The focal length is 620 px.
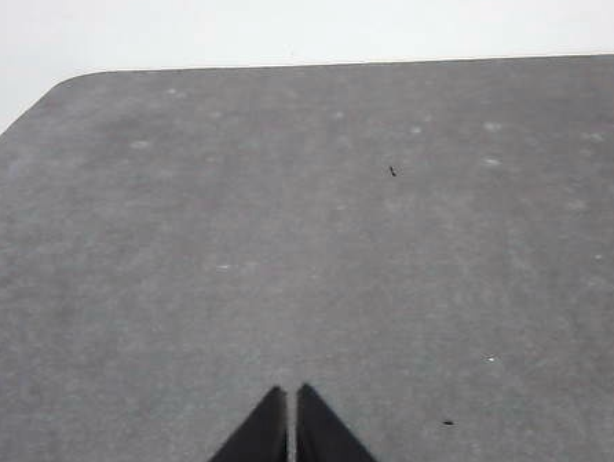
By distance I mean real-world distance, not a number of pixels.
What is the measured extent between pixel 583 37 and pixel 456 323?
508 millimetres

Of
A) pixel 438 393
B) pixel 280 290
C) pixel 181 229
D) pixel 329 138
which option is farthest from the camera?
pixel 329 138

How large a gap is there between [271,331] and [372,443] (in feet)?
0.280

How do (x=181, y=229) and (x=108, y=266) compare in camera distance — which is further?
(x=181, y=229)

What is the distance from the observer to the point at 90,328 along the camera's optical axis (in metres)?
0.326

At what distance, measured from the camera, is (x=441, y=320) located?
0.324 m

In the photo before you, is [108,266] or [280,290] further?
[108,266]

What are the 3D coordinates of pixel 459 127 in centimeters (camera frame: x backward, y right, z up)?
(-54.6, 13.1, 8.9)

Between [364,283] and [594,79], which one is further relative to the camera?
[594,79]

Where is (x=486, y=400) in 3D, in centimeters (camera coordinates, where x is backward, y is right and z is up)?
(-27.6, 7.9, -7.5)

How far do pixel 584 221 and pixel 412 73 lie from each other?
1.057 feet

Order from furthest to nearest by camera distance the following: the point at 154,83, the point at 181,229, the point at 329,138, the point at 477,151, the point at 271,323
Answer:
the point at 154,83
the point at 329,138
the point at 477,151
the point at 181,229
the point at 271,323

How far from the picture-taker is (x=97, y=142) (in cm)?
54.4

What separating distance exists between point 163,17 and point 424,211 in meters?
0.415

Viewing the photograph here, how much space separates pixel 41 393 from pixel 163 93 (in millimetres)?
429

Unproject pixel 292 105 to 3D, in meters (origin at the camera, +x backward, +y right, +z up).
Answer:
(-0.610, -0.014, 0.121)

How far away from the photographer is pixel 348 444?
95 millimetres

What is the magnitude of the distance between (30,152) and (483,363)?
1.363 feet

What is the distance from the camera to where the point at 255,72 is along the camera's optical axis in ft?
2.303

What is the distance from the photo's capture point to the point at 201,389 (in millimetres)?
286

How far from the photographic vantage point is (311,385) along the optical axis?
28.7 cm

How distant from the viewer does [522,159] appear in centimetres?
48.6

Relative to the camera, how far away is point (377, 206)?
1.414 feet
